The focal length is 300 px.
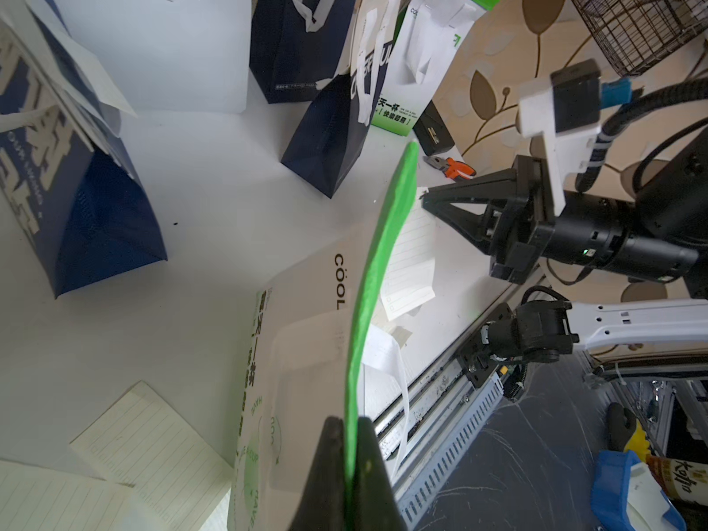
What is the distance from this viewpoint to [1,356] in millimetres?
254

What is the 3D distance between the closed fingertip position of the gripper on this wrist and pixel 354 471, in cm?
2.0

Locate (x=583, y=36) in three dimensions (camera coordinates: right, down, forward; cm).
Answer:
(44.0, -41.2, 57.4)

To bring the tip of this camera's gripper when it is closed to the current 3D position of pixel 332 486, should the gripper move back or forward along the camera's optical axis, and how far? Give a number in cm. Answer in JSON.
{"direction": "back", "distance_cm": 2.9}

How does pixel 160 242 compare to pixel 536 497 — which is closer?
pixel 160 242

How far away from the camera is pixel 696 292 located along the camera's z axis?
0.253m

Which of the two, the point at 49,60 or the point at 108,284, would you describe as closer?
the point at 49,60

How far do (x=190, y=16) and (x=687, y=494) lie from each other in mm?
1131

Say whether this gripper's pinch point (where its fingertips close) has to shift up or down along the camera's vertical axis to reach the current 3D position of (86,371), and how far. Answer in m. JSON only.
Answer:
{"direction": "down", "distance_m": 0.045}

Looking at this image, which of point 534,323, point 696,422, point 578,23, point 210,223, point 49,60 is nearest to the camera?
point 49,60

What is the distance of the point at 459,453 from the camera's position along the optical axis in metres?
0.458

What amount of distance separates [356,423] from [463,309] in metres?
0.534

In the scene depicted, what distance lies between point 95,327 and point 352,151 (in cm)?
37.3

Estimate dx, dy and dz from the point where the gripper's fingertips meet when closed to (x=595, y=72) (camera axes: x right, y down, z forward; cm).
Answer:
(16.0, -16.9, 10.2)

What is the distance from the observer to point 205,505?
292 mm

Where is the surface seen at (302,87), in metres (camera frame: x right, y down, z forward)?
(-0.088, -0.280, 0.496)

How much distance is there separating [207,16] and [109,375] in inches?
15.25

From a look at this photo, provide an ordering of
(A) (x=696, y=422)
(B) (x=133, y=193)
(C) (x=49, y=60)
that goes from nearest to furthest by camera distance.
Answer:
1. (C) (x=49, y=60)
2. (B) (x=133, y=193)
3. (A) (x=696, y=422)

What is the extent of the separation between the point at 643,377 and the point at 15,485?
3.317 feet

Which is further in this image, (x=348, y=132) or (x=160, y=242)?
(x=348, y=132)

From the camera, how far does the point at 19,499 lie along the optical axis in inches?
9.26

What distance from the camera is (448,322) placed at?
1.768ft

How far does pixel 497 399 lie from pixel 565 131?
461 mm

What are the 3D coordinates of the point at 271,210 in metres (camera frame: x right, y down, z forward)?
(-0.121, -0.074, 0.430)

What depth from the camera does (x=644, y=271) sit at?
0.254 m

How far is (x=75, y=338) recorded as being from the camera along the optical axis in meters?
0.282

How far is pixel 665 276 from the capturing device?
0.252 m
